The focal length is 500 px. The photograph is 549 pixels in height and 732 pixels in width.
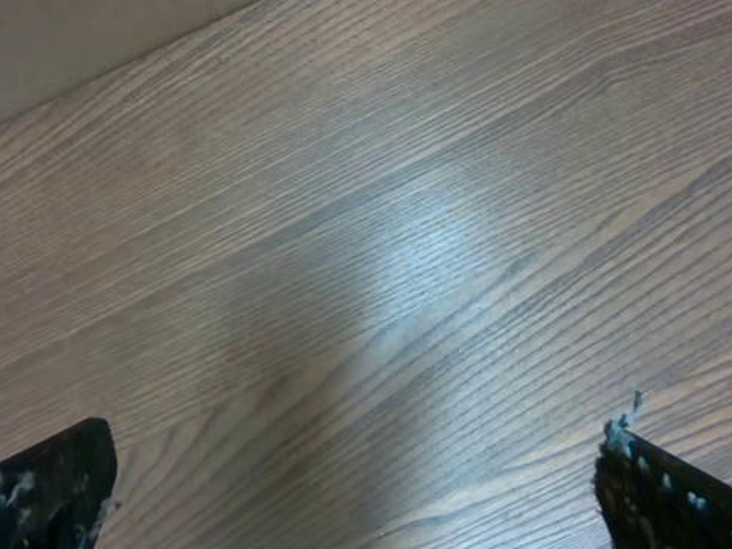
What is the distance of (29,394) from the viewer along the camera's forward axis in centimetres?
34.2

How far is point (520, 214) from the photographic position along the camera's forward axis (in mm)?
346

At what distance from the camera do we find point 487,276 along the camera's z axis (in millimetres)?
343

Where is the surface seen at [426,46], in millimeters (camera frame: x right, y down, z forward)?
(44, -165, 358)

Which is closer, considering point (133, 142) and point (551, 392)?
point (551, 392)

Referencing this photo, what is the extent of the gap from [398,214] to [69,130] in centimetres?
24.8

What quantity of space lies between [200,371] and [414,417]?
15.0cm

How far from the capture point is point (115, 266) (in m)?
0.349

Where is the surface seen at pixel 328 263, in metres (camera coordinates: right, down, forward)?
(-0.026, -0.008, 0.346)

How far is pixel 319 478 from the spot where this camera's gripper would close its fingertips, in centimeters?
26.1

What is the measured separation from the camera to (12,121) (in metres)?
0.361

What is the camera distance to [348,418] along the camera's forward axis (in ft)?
1.102

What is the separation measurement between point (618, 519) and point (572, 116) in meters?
0.322

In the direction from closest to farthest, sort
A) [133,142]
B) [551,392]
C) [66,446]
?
[66,446]
[551,392]
[133,142]

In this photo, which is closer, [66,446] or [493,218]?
[66,446]

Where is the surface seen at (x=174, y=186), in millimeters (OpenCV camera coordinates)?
(-137, -63, 353)

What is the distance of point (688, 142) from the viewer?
34.8 cm

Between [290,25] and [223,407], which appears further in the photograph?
[290,25]

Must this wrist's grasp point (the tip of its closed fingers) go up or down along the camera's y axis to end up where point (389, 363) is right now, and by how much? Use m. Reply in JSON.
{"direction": "down", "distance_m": 0.027}

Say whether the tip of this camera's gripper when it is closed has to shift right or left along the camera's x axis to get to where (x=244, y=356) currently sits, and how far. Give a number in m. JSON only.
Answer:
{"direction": "left", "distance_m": 0.082}

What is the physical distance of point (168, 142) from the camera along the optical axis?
0.356m

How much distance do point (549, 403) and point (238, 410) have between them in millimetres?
211

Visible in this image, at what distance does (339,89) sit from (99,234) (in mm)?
200

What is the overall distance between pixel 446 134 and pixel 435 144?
0.010m

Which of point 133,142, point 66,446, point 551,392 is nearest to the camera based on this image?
point 66,446

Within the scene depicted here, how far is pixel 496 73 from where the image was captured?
355 millimetres

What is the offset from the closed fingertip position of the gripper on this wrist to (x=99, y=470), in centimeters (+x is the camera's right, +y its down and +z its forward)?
(-4.8, 0.2, -0.5)
